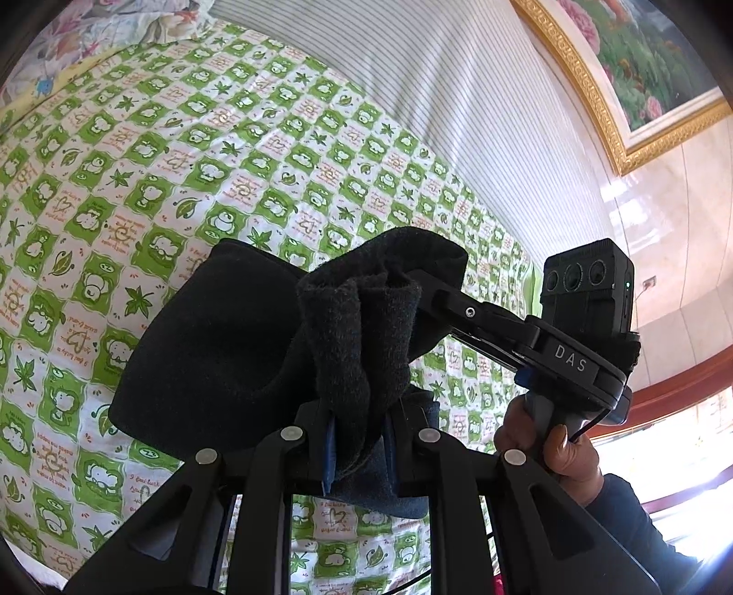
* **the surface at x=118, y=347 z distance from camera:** 16 centimetres
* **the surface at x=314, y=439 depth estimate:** 8 centimetres
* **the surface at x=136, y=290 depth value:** 18 centimetres
